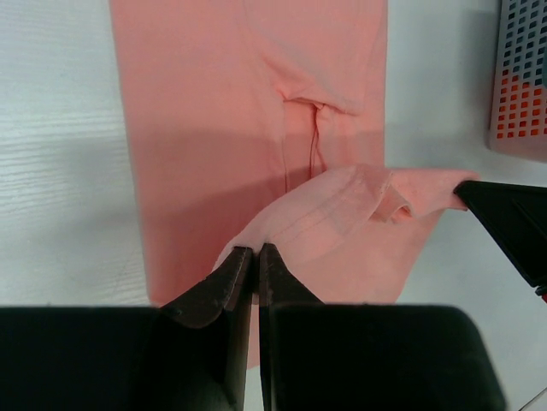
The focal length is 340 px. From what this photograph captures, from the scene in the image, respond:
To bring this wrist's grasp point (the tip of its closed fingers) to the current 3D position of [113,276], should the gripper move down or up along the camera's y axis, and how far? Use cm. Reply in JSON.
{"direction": "down", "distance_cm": 2.8}

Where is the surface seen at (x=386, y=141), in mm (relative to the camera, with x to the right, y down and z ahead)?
(117, -69, 332)

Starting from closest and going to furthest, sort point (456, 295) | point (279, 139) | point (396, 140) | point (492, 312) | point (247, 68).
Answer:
point (247, 68) → point (279, 139) → point (396, 140) → point (456, 295) → point (492, 312)

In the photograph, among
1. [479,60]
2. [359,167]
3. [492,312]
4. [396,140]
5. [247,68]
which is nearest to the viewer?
[359,167]

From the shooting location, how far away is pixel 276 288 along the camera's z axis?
91mm

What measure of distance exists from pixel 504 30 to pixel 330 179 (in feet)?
1.146

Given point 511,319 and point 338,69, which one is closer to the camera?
point 338,69

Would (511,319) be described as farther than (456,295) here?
Yes

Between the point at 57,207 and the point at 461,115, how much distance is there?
1.356 ft

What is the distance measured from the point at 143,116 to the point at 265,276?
16.5 cm

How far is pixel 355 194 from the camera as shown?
0.675 feet

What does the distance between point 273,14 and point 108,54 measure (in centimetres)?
12.3

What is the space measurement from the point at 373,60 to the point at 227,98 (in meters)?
0.151

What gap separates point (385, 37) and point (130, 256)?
0.963 feet

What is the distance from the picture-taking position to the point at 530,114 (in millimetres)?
353

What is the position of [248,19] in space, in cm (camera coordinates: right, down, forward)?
(-1.6, -13.9, 24.0)

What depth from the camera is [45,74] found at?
0.195 meters

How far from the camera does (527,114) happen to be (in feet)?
1.169

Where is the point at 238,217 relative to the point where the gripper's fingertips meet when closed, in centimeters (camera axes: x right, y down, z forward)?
(-1.8, -1.2, 10.9)

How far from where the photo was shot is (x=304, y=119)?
278 mm

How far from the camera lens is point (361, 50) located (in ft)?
0.967

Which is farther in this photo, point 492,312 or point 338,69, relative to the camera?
point 492,312

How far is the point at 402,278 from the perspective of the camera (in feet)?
0.994

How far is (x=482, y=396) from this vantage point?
2.9 cm

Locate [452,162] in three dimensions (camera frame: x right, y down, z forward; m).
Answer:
(0.213, -0.057, 0.387)

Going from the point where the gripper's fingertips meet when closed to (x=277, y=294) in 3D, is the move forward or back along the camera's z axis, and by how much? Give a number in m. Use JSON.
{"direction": "back", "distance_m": 0.062}

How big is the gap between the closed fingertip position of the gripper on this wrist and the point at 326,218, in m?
0.054
